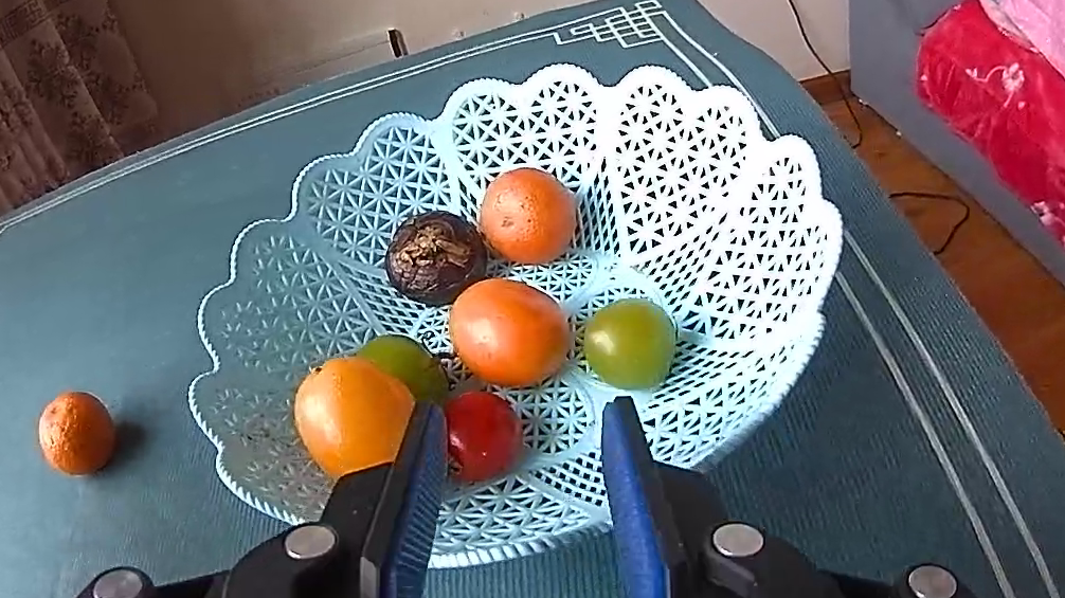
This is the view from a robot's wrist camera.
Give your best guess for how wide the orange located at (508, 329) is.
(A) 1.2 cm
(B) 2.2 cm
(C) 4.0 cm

(C) 4.0 cm

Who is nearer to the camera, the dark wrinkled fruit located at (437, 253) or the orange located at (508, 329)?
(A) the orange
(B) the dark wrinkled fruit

(A) the orange

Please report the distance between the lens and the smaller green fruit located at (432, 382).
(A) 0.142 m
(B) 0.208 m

(B) 0.208 m

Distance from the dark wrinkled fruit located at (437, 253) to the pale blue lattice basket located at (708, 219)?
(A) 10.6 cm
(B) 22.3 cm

(A) 10.6 cm

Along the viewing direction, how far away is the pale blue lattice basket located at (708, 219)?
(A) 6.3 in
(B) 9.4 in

(B) 9.4 in

